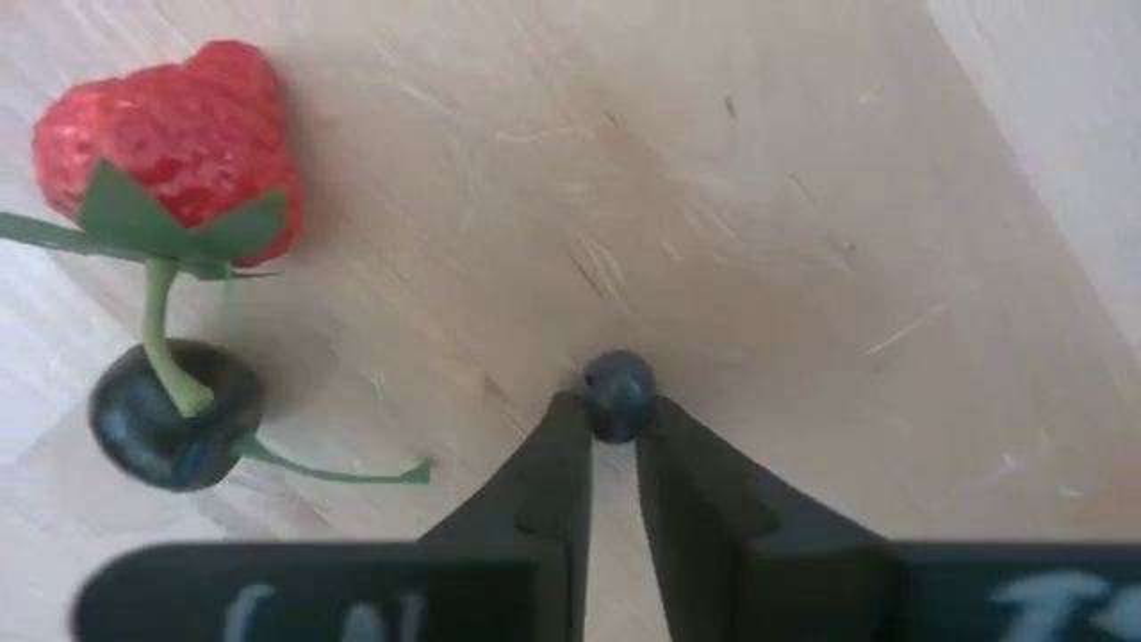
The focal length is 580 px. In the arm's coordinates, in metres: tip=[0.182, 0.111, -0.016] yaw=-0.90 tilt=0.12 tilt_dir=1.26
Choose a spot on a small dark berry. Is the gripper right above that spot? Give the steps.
Small dark berry: pixel (619, 391)
Going straight down, the gripper lands at: (624, 417)
Gap right in the image ≈ -0.001 m
Gap up in the image ≈ 0.008 m
Image right, in the arm's axes = (cos(yaw), sin(yaw)) = (cos(-0.90), sin(-0.90)) = (0.622, -0.783)
Image up, in the arm's axes = (-sin(yaw), cos(yaw)) = (0.783, 0.622)
Move = gap right · image right + gap up · image up = -0.001 · (0.622, -0.783) + 0.008 · (0.783, 0.622) = (0.006, 0.006) m
Goal = tip + move = (0.182, 0.111) + (0.006, 0.006) = (0.188, 0.117) m
Length of the move = √(0.006² + 0.006²) = 0.008 m
Lined up (within 0.02 m)? 0.008 < 0.02, so yes
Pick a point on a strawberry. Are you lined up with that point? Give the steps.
Strawberry: pixel (170, 143)
Going straight down, the gripper lands at: (624, 417)
Gap right in the image ≈ -0.060 m
Gap up in the image ≈ 0.049 m
Image right, in the arm's axes = (cos(yaw), sin(yaw)) = (cos(-0.90), sin(-0.90)) = (0.622, -0.783)
Image up, in the arm's axes = (-sin(yaw), cos(yaw)) = (0.783, 0.622)
Move = gap right · image right + gap up · image up = -0.060 · (0.622, -0.783) + 0.049 · (0.783, 0.622) = (0.001, 0.077) m
Goal = tip + move = (0.182, 0.111) + (0.001, 0.077) = (0.183, 0.188) m
Length of the move = √(0.001² + 0.077²) = 0.077 m
Lined up (within 0.02 m)? 0.077 ≥ 0.02, so no
